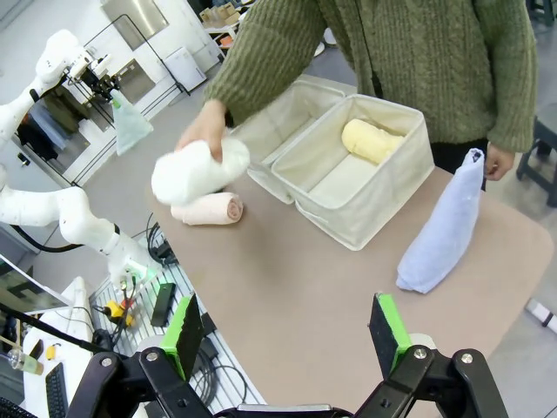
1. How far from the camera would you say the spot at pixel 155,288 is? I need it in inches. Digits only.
40.1
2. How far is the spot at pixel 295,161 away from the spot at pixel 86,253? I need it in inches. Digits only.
123.6
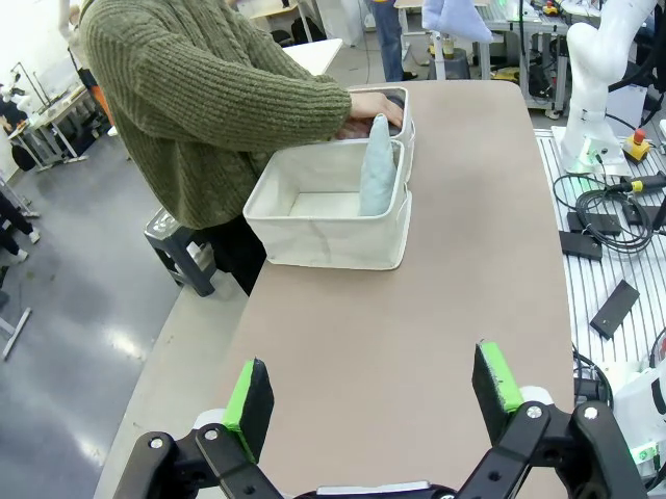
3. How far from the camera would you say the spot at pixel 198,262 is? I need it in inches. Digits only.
77.4
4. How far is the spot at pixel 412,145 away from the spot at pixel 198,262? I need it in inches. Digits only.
58.0
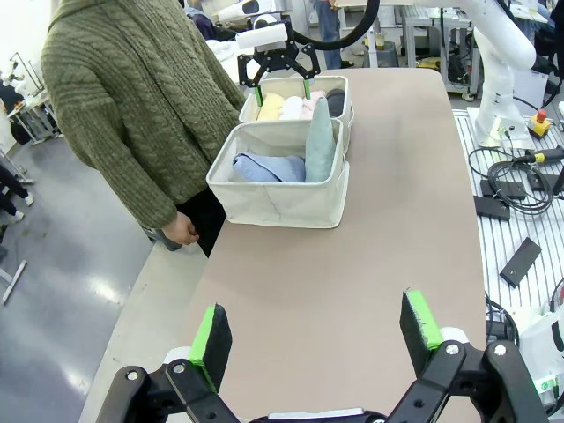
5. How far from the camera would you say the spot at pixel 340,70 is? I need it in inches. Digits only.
45.1
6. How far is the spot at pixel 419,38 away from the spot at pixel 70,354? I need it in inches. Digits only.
161.5
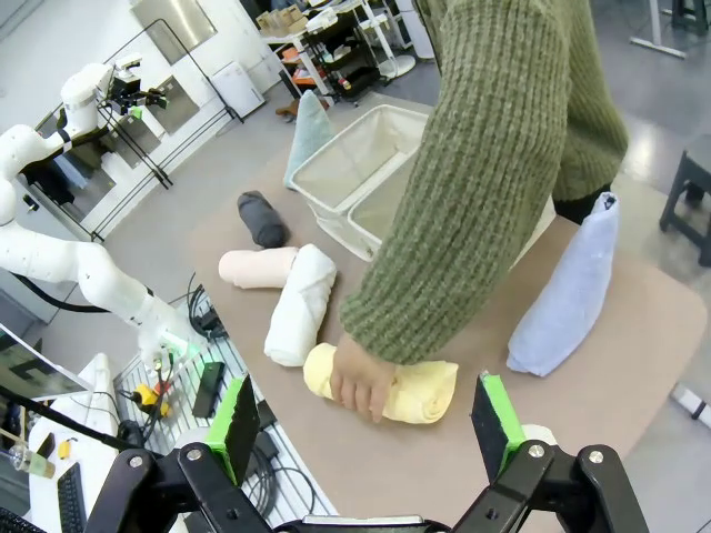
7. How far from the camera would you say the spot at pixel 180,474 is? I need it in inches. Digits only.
3.7
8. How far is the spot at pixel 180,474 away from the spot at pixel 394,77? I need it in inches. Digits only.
137.7
